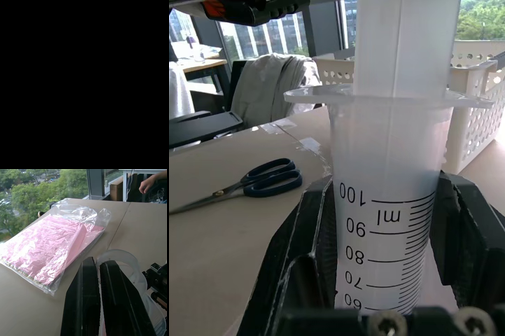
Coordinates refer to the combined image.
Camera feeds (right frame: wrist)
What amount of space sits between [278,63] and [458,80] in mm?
957

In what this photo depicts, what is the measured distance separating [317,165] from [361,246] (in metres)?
0.32

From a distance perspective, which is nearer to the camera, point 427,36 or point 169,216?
point 427,36

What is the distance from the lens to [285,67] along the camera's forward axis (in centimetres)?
107.4

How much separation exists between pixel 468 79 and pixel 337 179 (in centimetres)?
24.0

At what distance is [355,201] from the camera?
0.08 metres

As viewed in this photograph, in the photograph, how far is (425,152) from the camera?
0.243ft

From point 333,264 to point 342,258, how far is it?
1.0cm

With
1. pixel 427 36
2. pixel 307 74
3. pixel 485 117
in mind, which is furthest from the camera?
pixel 307 74

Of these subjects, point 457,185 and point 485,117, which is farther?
point 485,117

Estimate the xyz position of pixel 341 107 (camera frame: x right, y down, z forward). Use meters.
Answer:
(0.001, -0.016, 0.073)

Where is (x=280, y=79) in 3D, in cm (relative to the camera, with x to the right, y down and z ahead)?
(-22.0, -34.8, 109.0)

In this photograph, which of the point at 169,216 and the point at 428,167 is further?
the point at 169,216

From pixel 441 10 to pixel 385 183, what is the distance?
0.04 m

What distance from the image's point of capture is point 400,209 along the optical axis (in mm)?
78

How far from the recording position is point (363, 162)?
7.5cm

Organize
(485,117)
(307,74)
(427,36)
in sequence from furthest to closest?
1. (307,74)
2. (485,117)
3. (427,36)

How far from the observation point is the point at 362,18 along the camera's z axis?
0.07 metres

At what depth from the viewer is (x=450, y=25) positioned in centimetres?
6.5

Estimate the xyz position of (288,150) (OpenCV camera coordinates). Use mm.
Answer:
(-81, -30, 464)

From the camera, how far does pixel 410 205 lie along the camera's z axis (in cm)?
7.8

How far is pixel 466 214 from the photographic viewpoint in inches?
2.61
